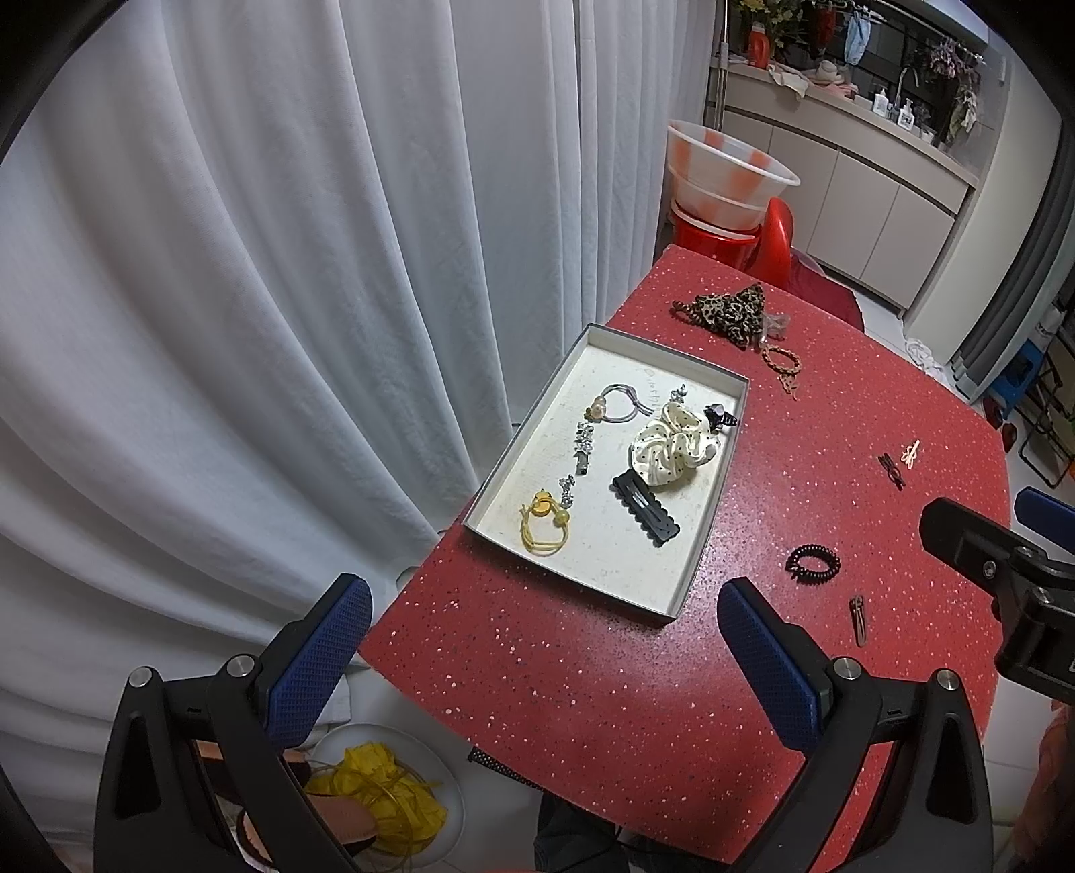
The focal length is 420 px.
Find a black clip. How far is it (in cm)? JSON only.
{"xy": [646, 513], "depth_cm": 38.1}
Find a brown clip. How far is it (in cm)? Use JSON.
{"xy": [858, 620], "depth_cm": 30.9}
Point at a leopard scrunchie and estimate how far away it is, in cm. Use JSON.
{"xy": [729, 311], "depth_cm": 49.0}
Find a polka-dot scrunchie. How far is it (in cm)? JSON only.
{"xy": [675, 442], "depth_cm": 37.7}
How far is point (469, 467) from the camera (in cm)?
78.0
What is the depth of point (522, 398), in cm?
91.2
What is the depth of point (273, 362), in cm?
33.4
